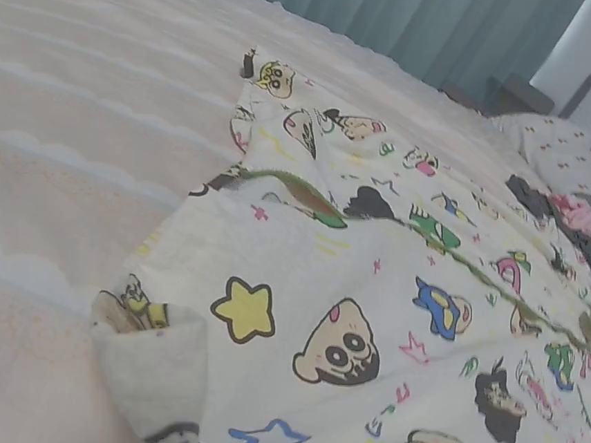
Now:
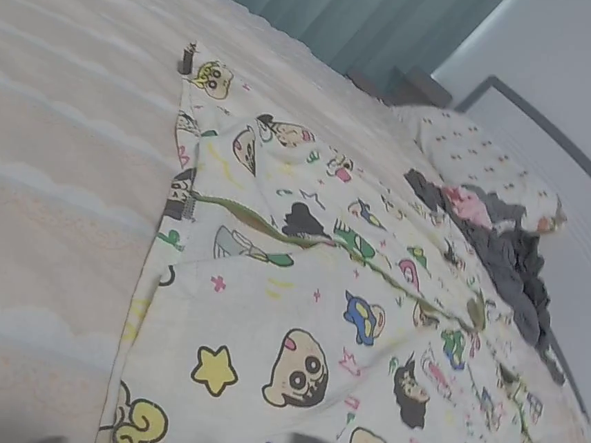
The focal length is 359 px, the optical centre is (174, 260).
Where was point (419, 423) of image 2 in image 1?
[509, 439]
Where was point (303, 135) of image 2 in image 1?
[372, 127]
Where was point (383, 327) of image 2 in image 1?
[470, 324]
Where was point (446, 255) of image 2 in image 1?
[554, 262]
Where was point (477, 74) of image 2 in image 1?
[576, 75]
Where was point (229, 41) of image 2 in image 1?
[302, 53]
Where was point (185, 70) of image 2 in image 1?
[247, 74]
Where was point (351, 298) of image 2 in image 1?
[424, 286]
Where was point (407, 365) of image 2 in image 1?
[495, 373]
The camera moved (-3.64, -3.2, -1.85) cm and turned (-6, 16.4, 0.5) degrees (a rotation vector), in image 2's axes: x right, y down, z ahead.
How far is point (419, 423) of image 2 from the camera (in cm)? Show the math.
Same point in image 1: (509, 439)
Lens distortion: too large to triangulate
Depth ≈ 20.4 cm
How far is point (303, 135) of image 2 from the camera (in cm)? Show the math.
Same point in image 1: (372, 127)
Lens distortion: too large to triangulate
Depth ≈ 34.5 cm
